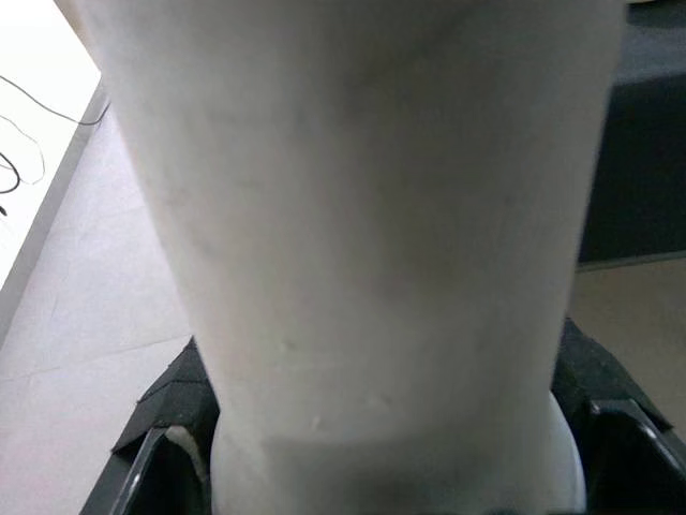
For this image, determine the depth of the leg located at (387, 267).
Looks like 4.7 centimetres.
Depth reading at the surface at (582, 453)?
6.4 centimetres, roughly.
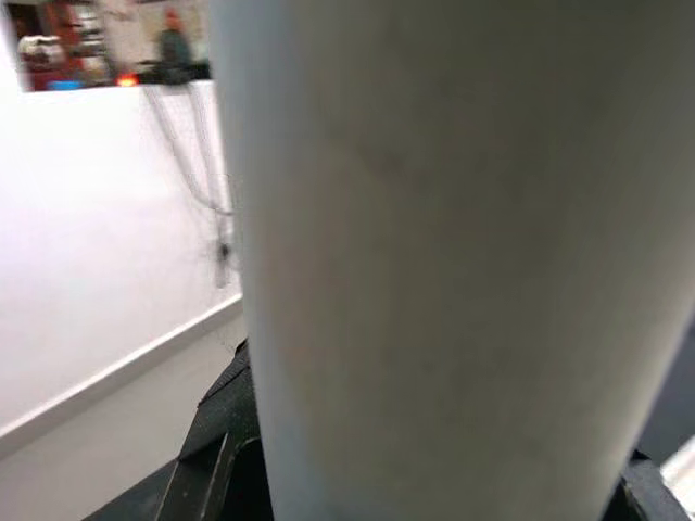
For this image, determine the depth of the surface at (49, 51).
Looks like 94.5 centimetres.
Depth reading at the tube located at (434, 261)?
4.0 centimetres, roughly.
